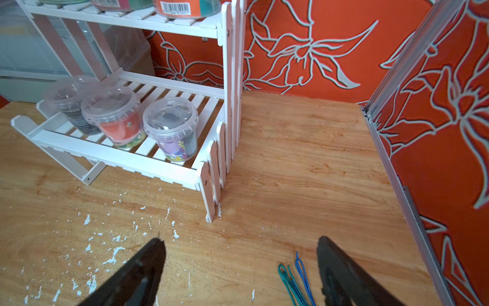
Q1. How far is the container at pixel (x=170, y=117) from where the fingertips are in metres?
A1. About 0.191 metres

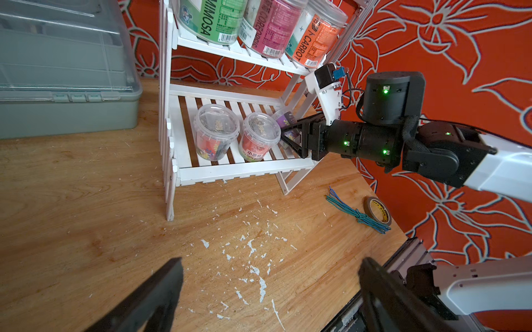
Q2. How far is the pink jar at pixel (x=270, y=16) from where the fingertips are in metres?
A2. About 0.282 metres

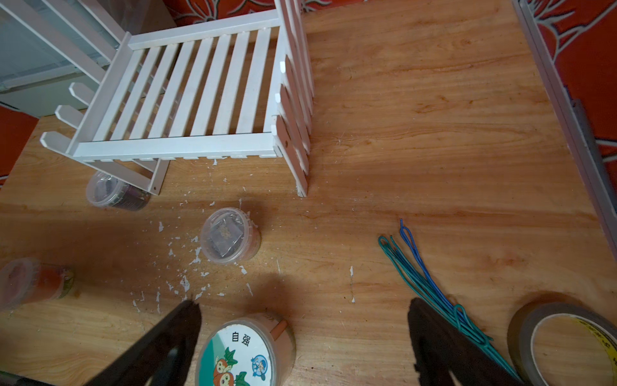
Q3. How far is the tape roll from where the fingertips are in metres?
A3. About 0.293 metres

